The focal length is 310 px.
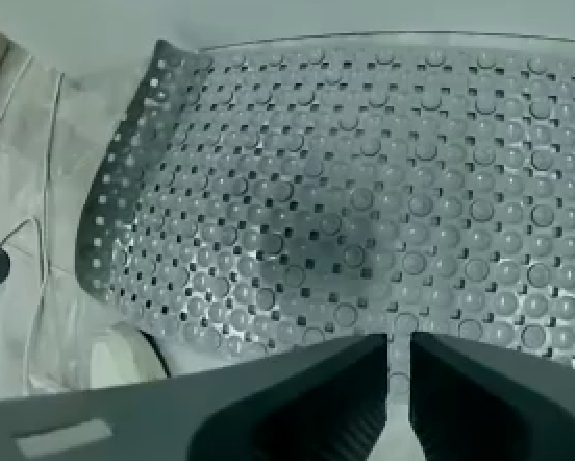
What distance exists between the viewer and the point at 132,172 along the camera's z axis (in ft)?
1.400

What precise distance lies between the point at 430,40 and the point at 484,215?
20.2 cm

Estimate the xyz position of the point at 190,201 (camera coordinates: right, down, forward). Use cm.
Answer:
(-11.4, -3.2, 38.6)

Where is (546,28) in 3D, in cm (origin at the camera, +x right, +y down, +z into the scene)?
(25.0, -20.7, 20.1)

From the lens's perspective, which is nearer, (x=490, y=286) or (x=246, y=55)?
(x=490, y=286)

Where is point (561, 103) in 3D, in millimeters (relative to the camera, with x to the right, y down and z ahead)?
(251, -117, 202)

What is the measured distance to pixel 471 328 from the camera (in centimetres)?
23.3

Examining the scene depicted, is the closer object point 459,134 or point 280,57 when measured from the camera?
point 459,134

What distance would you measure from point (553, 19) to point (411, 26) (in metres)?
0.156

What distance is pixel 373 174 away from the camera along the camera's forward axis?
0.287m

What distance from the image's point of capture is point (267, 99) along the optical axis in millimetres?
356

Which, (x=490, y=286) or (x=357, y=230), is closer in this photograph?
(x=490, y=286)

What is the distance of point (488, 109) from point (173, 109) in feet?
1.283

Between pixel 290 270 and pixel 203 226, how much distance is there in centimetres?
12.0

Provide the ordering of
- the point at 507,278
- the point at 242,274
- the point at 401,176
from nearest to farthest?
1. the point at 507,278
2. the point at 401,176
3. the point at 242,274

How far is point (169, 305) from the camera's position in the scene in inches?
15.06

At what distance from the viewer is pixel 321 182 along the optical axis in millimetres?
312

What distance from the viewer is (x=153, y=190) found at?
1.366 ft

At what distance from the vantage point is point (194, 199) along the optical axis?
0.383 m

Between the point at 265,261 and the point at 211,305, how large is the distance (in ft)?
0.268

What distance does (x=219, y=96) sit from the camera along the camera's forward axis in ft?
1.279

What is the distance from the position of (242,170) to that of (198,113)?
0.112m

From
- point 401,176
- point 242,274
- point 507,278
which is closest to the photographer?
point 507,278
